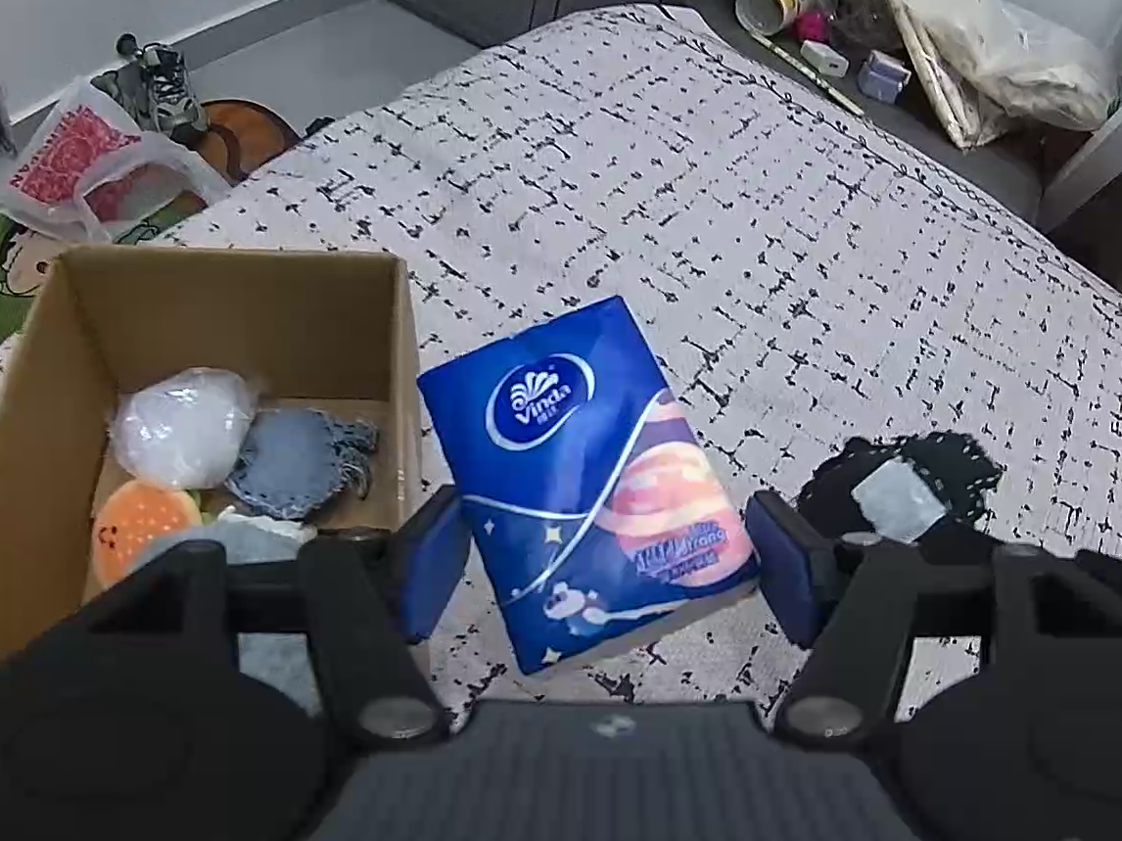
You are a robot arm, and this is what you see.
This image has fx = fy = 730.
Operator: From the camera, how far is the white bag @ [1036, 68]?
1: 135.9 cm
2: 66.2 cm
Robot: 2
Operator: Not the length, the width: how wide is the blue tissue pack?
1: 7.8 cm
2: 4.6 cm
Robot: 2
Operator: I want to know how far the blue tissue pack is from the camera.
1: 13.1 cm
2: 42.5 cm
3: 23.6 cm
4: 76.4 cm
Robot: 1
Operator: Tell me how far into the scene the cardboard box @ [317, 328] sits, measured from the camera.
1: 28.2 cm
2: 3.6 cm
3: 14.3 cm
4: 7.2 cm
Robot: 1
